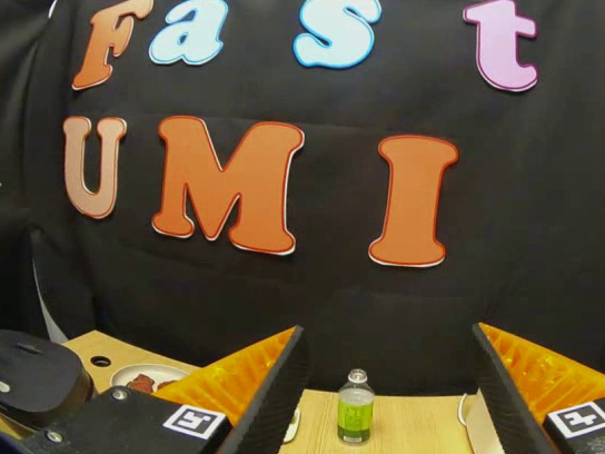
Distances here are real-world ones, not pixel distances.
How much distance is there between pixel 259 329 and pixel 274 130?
516 millimetres

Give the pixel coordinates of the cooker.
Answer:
[19, 375]

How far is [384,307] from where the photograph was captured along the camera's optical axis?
29.35 inches

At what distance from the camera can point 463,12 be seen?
630 mm

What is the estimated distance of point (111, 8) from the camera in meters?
0.789

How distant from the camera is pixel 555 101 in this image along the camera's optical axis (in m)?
0.612

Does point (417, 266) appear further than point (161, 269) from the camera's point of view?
No

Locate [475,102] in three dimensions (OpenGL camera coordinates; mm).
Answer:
(366, 299, -653)

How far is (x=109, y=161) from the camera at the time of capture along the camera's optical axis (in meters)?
0.825

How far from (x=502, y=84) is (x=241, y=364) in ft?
2.630

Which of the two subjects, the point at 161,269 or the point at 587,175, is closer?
the point at 587,175

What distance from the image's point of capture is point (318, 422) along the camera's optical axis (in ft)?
2.117

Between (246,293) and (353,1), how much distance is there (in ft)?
2.662

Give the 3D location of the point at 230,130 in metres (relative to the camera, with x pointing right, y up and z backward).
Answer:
(-0.166, 0.232, -0.753)

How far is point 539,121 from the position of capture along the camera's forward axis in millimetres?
626

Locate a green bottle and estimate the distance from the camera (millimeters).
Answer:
[355,408], 520 millimeters

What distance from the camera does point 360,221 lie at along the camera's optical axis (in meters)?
0.733

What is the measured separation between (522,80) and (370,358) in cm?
81.1
